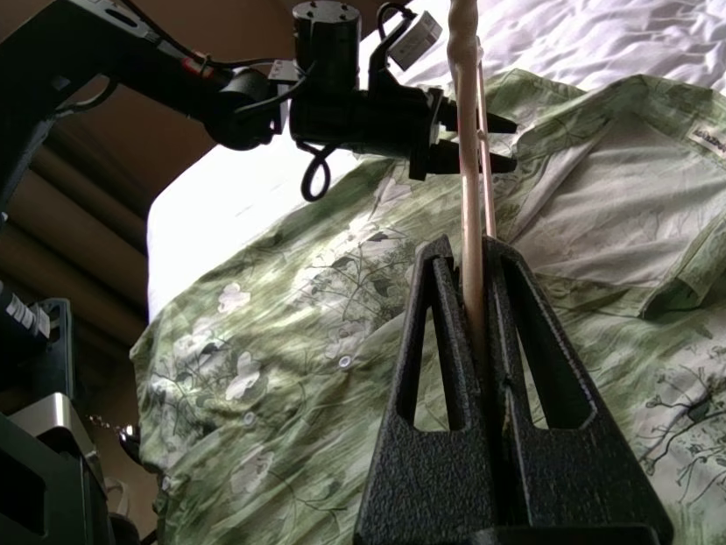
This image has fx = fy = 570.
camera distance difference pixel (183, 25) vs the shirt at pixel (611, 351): 113.4 centimetres
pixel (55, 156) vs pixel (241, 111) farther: pixel (55, 156)
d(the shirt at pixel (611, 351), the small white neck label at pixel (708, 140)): 20.0 centimetres
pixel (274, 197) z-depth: 74.7 centimetres
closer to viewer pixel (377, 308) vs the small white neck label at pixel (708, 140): the small white neck label at pixel (708, 140)
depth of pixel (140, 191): 165.3 centimetres
